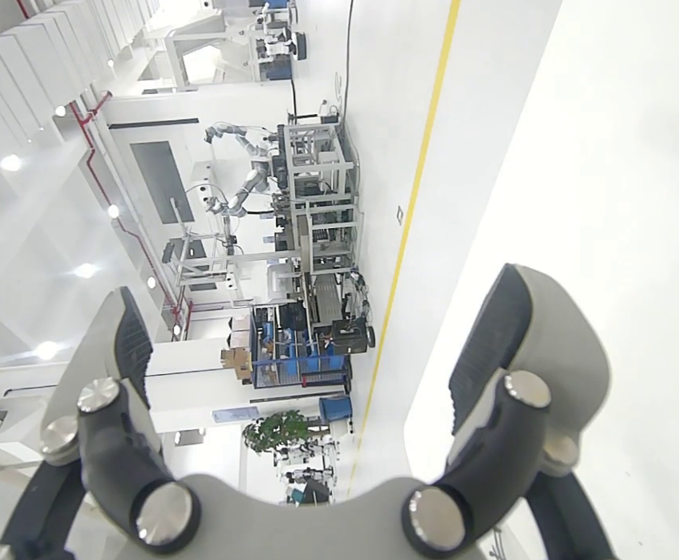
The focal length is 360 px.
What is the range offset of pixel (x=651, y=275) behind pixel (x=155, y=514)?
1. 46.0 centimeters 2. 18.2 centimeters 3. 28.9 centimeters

2

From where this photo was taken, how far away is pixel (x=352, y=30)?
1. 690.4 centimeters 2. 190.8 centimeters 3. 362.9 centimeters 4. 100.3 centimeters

3

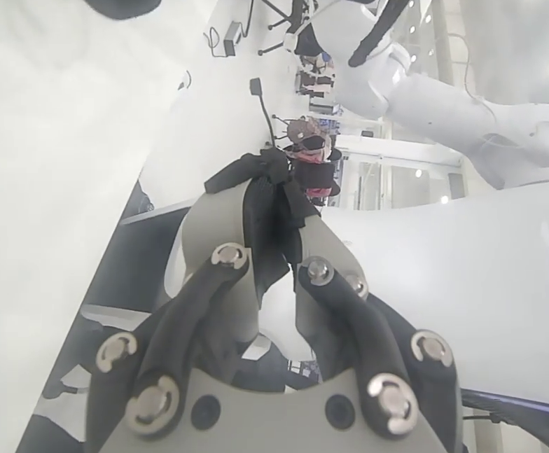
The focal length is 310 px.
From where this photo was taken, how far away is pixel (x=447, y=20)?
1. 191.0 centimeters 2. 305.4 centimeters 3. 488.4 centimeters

3

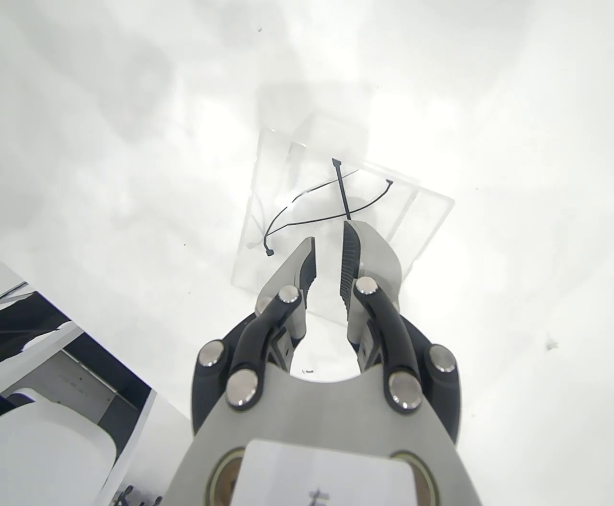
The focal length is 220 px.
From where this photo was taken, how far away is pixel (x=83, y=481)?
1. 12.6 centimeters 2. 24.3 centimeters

2

